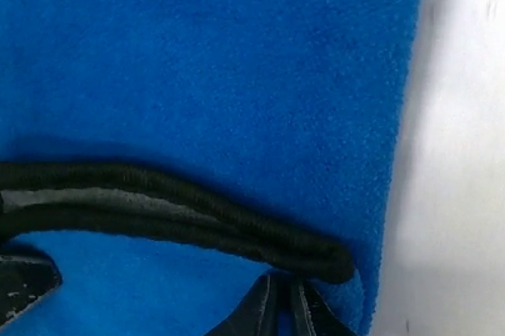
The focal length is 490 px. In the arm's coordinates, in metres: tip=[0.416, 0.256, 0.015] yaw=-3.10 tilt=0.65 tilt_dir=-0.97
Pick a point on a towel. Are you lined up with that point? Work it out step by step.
Towel: pixel (190, 73)
Where the gripper would land if lowered vertically: (284, 288)
Gap right in the picture: about -0.027 m
Gap up in the picture: about 0.062 m
Picture right, in the arm's axes = (cos(yaw), sin(yaw)) = (cos(-3.10), sin(-3.10)) = (-0.999, -0.042)
Picture up, in the arm's axes = (-sin(yaw), cos(yaw)) = (0.042, -0.999)
Move = gap right * picture right + gap up * picture up = -0.027 * (-0.999, -0.042) + 0.062 * (0.042, -0.999) = (0.030, -0.061) m
Goal = tip + move = (0.416, 0.256) + (0.030, -0.061) = (0.446, 0.195) m
Length of the move = sqrt(0.030^2 + (-0.061)^2) = 0.068 m
Lined up (within 0.02 m)? 0.068 >= 0.02, so no
